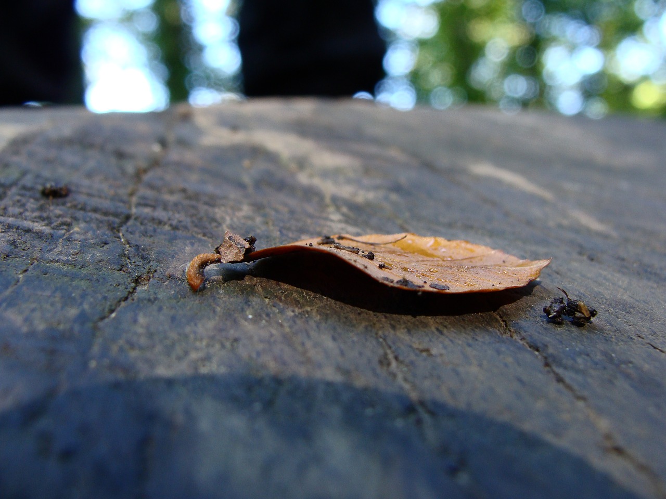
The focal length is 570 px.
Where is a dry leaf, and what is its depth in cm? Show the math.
Pixel: (392, 260)
Opposite edges: (197, 254), (541, 268)
Size in pixels = sqrt((541 - 197)**2 + (268 - 254)**2) = 344 px
Physical size ~ 6.1 cm
Distance from the camera = focal length * physical size / size in pixels = 570 * 6.1 / 344 = 10.1 cm
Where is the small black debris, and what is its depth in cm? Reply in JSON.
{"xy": [568, 311], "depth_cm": 9.8}
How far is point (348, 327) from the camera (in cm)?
9.1
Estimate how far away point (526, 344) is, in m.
0.091
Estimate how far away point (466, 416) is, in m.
0.076
